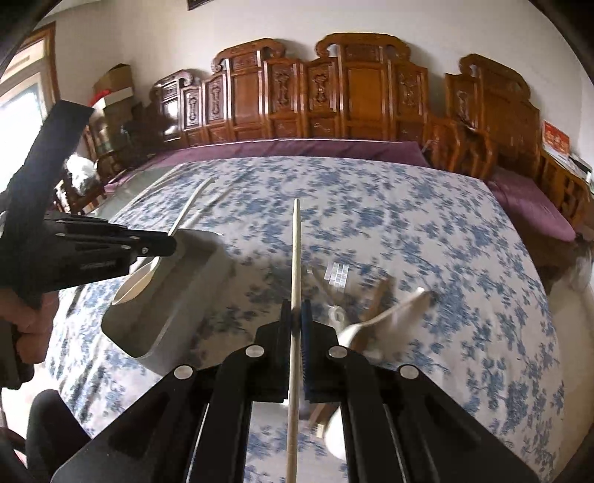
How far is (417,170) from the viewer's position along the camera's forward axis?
0.535 meters

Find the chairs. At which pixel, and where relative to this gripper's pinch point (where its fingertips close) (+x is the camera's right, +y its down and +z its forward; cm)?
(334, 93), offset (21.0, -88.9, 88.5)

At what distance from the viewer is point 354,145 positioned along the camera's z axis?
100.0 centimetres

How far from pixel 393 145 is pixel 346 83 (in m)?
0.430

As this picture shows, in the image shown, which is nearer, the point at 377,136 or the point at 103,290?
the point at 103,290

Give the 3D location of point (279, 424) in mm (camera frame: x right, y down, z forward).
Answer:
(-16, 170, 176)

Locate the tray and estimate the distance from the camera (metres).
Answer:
(149, 334), 0.259 metres

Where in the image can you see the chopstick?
[295,260]

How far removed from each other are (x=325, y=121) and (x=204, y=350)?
123.7cm

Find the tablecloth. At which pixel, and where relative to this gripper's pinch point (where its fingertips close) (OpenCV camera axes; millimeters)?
(408, 230), offset (195, -71, 231)

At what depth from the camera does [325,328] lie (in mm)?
96

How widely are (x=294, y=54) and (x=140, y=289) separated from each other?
1.435m

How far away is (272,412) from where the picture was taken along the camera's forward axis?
0.186m

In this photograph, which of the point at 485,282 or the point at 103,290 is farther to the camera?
the point at 103,290

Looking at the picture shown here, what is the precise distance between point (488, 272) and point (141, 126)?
7.378 ft

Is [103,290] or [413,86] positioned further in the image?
[413,86]

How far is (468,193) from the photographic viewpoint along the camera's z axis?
1.448ft

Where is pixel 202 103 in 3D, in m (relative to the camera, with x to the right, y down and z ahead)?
(-0.651, -1.027, 1.261)

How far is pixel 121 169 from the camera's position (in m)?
1.359

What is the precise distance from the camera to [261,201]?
474mm

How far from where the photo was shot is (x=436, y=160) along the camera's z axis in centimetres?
76.7
